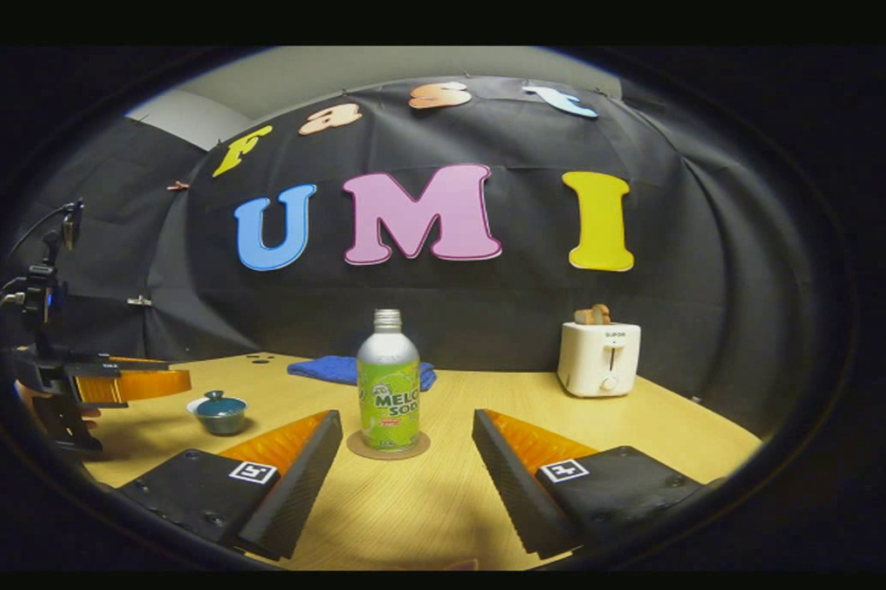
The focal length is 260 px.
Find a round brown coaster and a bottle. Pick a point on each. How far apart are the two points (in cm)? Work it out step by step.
Round brown coaster: pixel (357, 447), depth: about 27.0 cm
Bottle: pixel (388, 358), depth: about 25.3 cm
Gap in the image plane: about 12.9 cm
Depth gap = 27.0 - 25.3 = 1.7 cm
Distance = sqrt(gap in the image plane^2 + depth gap^2) = sqrt(12.9^2 + 1.7^2) = 13.0 cm
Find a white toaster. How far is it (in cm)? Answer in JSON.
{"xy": [600, 346], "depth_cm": 35.3}
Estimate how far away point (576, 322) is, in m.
0.48
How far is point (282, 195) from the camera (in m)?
0.59
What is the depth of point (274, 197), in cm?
61.4
